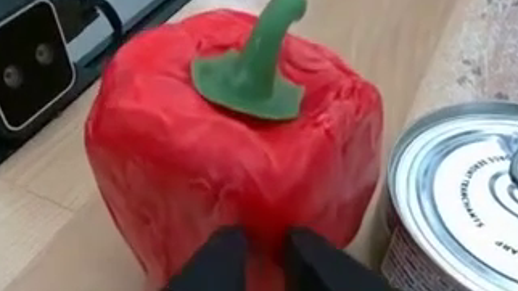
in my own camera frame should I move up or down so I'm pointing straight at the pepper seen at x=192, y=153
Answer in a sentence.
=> Camera frame says up.
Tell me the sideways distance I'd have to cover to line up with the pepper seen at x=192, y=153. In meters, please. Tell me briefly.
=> Just about 0.014 meters left.
